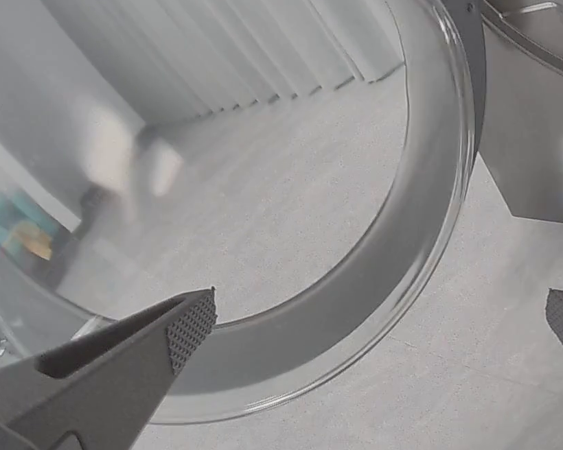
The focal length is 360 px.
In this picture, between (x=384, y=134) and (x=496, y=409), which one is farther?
(x=384, y=134)

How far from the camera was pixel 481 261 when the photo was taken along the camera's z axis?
0.516m

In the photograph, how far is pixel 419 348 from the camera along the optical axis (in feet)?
1.708

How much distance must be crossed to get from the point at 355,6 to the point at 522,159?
2.616 feet

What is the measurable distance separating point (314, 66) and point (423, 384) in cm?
109.4

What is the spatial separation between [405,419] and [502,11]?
0.523 meters

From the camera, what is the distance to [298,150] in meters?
1.205

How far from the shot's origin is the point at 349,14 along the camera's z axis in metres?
0.926

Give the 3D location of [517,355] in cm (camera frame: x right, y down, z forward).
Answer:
(28.8, 19.0, 40.6)

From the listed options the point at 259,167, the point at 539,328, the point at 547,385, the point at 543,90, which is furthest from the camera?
the point at 259,167

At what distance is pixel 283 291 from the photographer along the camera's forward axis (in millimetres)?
836

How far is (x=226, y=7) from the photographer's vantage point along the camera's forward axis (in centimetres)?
124.9

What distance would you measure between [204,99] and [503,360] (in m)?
2.078

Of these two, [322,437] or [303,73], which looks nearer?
[322,437]

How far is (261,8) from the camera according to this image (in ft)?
3.803

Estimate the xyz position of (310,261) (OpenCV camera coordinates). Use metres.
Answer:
(0.063, 0.082, 0.826)

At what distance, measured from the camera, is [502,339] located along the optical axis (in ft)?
1.418

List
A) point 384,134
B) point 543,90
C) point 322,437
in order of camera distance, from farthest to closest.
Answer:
point 384,134, point 322,437, point 543,90

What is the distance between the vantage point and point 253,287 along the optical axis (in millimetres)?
919

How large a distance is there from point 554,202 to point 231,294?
30.41 inches

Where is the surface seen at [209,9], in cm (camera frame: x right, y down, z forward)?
(-34.2, -86.2, 131.9)

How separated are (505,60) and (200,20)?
149.0cm

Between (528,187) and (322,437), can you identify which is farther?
(322,437)
